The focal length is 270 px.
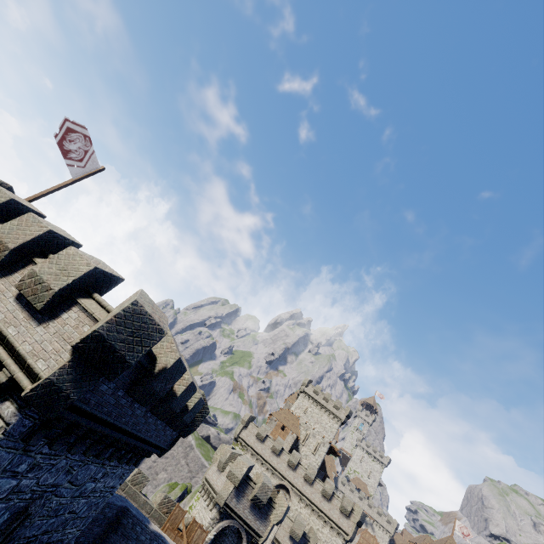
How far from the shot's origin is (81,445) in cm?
866

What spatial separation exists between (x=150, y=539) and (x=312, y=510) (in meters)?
30.2

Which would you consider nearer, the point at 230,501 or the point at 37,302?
the point at 37,302

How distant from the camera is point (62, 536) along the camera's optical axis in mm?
10906

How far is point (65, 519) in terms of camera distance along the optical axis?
10.5 meters

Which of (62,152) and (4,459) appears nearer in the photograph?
(4,459)

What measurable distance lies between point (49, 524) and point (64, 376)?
7.68 m

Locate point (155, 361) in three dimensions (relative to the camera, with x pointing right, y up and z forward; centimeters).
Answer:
(-390, -302, 915)

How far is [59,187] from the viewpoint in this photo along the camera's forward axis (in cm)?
1272

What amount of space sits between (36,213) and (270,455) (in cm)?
4466

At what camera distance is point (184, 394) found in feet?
37.1

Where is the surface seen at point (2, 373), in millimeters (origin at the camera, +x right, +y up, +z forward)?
(-6635, -2497, 6688)

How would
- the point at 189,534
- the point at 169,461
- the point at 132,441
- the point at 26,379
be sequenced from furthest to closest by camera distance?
the point at 169,461 → the point at 189,534 → the point at 132,441 → the point at 26,379

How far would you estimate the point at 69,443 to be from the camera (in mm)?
8328

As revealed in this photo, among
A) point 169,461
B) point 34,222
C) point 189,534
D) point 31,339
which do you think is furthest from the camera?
point 169,461

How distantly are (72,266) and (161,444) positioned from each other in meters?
10.1

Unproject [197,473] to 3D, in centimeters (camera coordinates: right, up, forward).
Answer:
(-1883, -5090, 6888)

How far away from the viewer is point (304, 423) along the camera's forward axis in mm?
56156

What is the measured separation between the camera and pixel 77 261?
8188 mm

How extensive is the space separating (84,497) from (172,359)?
24.3ft

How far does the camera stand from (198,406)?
535 inches

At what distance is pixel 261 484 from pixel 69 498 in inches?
756

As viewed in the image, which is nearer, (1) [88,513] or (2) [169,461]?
(1) [88,513]
